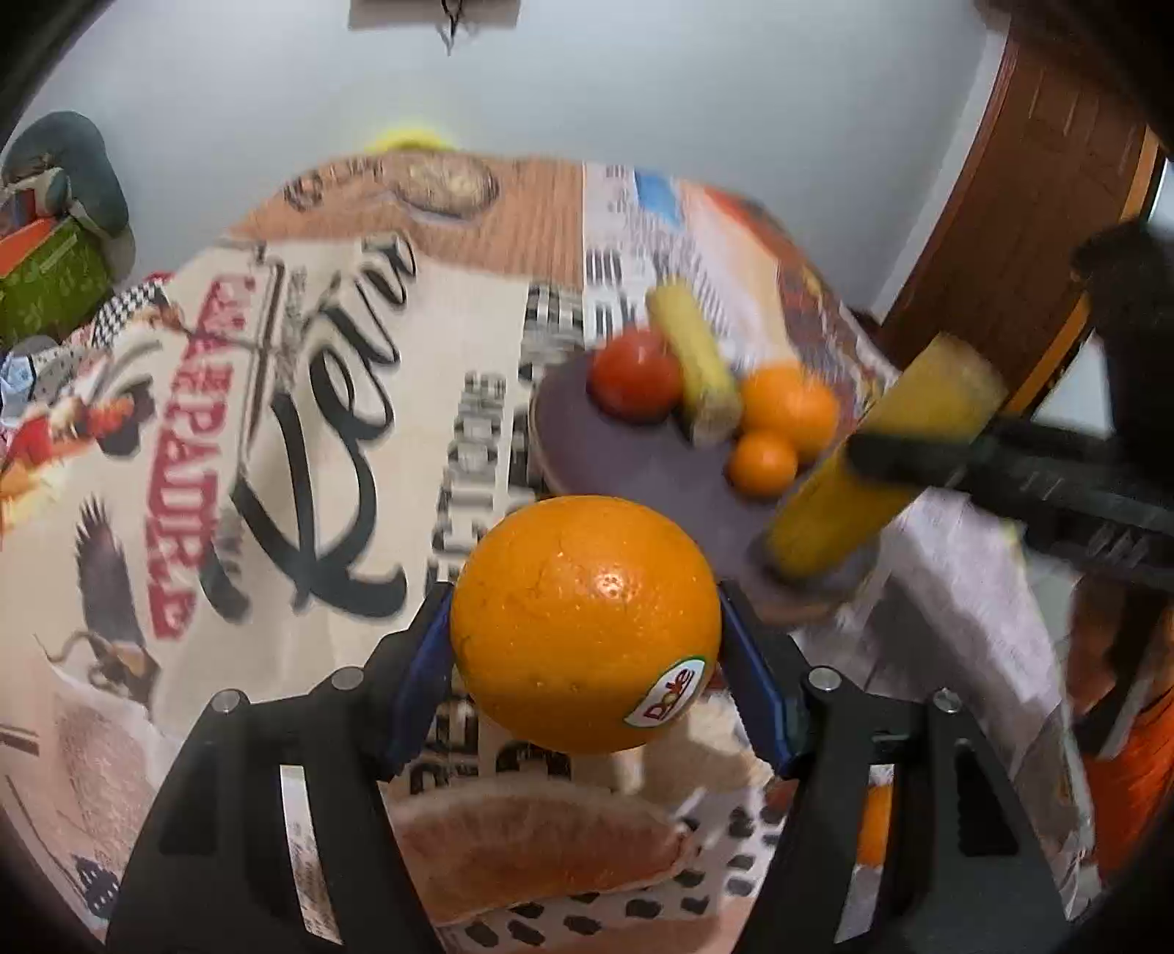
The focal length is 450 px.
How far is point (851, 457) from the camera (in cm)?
12.7
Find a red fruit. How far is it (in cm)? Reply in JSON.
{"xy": [637, 385], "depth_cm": 21.5}
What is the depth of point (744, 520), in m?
0.210
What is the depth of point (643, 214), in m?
0.414
